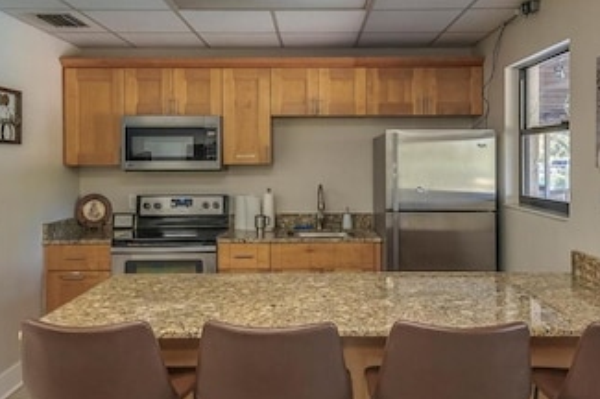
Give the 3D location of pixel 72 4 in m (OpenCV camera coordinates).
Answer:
(-1.32, -1.14, 3.12)

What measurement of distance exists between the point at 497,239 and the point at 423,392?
243 cm

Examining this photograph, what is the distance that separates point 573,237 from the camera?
8.96ft

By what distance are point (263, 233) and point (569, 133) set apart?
238 cm

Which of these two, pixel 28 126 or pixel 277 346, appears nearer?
pixel 277 346

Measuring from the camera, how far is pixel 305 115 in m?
4.27

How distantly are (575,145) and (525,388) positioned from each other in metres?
1.50

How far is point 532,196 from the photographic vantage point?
355cm

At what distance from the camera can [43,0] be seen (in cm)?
306

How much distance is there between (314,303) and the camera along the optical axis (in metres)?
2.13

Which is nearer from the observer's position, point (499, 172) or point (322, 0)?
point (322, 0)

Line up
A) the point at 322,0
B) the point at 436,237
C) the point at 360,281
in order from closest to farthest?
the point at 360,281
the point at 322,0
the point at 436,237

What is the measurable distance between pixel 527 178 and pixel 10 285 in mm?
3432

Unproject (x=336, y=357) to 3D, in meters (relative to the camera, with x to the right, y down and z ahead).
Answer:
(0.11, 0.45, 1.62)

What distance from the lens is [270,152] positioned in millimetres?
4334

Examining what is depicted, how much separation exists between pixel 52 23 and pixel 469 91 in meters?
3.03

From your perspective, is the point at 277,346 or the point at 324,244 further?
the point at 324,244

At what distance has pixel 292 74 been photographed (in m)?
4.22

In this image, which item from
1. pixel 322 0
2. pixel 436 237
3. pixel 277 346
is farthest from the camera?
pixel 436 237

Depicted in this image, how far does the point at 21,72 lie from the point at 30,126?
1.22 feet

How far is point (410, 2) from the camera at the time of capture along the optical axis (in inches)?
121

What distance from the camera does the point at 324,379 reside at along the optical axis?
1.61 metres

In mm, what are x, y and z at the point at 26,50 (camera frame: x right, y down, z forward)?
(-1847, -1016, 3680)
